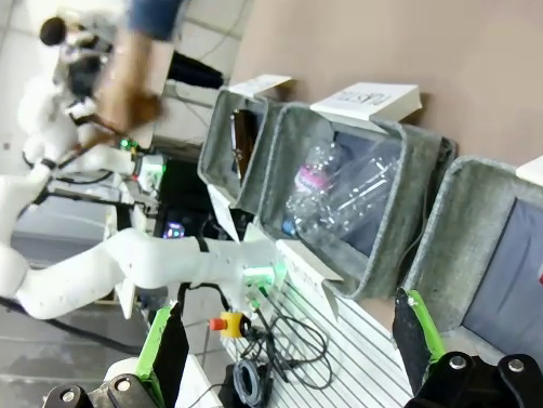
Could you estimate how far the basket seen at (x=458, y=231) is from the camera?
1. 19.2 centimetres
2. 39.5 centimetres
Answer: 2
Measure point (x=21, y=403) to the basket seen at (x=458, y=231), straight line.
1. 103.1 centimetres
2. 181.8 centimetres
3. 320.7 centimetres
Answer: 3
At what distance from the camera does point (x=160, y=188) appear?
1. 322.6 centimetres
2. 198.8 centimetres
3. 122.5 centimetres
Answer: 2
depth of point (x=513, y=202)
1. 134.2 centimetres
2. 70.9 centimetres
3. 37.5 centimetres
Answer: 3
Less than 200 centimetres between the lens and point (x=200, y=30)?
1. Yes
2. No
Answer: 2
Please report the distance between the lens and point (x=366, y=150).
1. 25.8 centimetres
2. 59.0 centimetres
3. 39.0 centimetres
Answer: 2
